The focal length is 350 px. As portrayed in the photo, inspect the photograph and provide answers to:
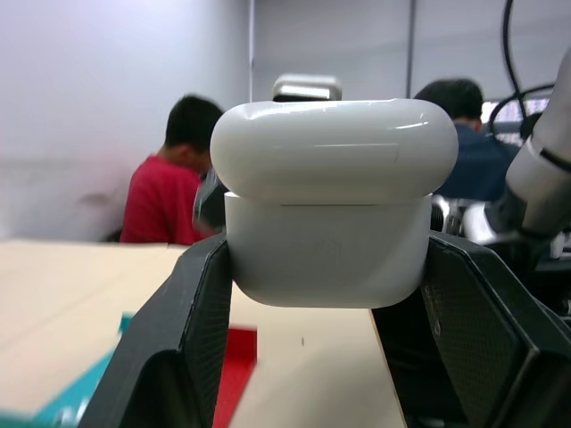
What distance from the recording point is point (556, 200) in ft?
0.922

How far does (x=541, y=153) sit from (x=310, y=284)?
283mm

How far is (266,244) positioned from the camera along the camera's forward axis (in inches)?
3.35

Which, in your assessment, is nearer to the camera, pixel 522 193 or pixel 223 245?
pixel 223 245

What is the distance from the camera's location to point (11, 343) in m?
0.342

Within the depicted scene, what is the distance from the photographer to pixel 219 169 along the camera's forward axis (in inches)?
3.12

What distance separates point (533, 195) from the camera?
29.1cm

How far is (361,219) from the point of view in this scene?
3.24 inches

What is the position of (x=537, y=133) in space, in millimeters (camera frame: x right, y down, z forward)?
(205, -68, 278)

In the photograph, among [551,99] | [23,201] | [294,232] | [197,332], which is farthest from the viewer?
[23,201]

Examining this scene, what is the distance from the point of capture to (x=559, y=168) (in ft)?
0.876

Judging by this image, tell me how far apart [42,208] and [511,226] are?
99.3 centimetres

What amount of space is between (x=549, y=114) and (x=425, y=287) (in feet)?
0.872

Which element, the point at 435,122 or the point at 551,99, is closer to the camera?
the point at 435,122

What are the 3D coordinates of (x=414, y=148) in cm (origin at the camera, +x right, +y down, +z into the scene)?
(2.6, -1.4, 7.0)

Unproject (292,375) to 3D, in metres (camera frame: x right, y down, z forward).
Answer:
(0.006, 0.139, 0.303)

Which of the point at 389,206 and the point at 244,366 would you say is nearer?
the point at 389,206

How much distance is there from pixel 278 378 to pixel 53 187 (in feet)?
2.858

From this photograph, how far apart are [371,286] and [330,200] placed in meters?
0.024

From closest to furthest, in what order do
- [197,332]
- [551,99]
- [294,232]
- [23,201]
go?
[197,332] → [294,232] → [551,99] → [23,201]

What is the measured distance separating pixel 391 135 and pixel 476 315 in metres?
0.039

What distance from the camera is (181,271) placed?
7.4 centimetres

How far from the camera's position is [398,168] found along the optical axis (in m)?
0.072
